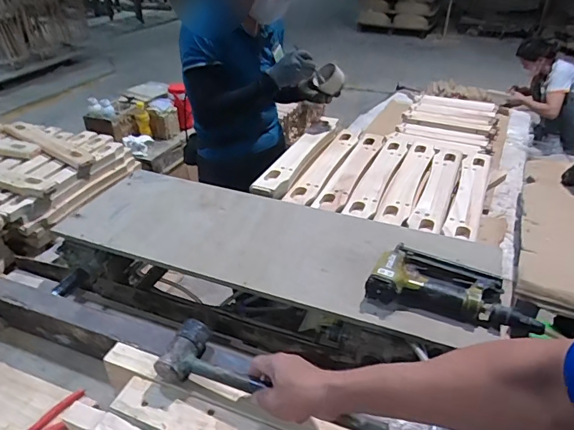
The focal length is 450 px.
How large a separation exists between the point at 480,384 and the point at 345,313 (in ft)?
0.945

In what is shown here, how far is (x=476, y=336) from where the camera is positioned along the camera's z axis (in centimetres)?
66.4

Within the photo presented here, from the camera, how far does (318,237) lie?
0.860 meters

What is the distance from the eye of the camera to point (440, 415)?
452 millimetres

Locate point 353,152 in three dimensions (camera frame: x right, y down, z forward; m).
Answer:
(0.190, -0.180, 1.284)

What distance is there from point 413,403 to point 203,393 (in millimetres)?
310

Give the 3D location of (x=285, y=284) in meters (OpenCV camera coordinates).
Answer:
(-0.002, 0.116, 0.743)

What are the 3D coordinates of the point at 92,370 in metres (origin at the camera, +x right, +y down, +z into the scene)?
(-0.329, 0.262, 0.756)

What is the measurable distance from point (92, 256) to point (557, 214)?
1.110 meters

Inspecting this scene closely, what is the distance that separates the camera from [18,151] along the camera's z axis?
1449 mm

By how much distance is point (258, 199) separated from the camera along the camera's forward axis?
38.54 inches

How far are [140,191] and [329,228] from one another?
0.428 metres

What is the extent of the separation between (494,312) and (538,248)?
47.2cm

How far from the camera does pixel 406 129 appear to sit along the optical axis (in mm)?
1494

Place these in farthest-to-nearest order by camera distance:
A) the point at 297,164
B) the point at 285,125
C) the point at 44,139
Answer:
1. the point at 285,125
2. the point at 44,139
3. the point at 297,164

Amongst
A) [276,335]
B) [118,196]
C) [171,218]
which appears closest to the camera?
[276,335]

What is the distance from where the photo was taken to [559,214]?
45.29 inches

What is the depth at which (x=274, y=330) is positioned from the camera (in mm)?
823

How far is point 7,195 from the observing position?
127.9 cm

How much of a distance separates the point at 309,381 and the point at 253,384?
108 mm

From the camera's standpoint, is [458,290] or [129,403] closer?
[129,403]

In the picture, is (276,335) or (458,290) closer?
(458,290)

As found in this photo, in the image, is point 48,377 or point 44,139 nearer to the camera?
point 48,377
